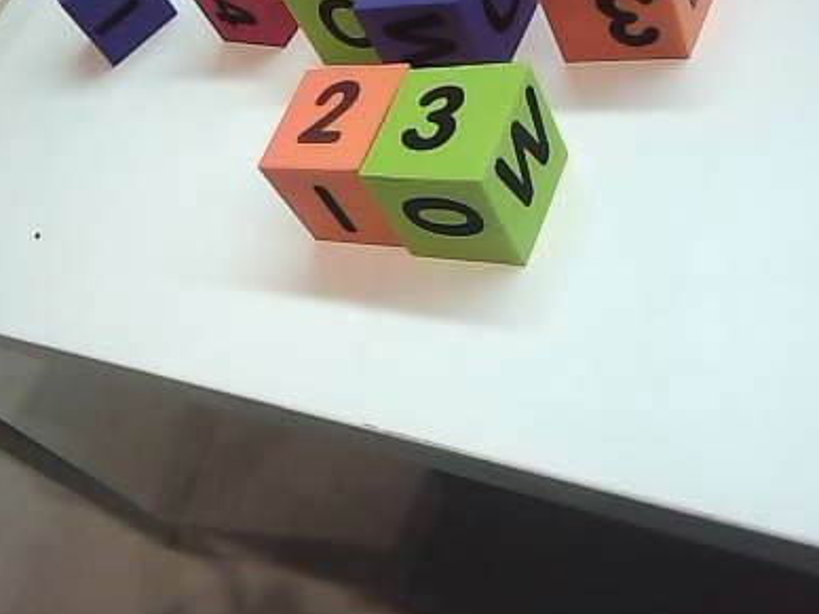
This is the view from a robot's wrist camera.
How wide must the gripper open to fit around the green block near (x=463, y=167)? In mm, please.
73 mm
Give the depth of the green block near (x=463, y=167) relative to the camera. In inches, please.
12.6 in
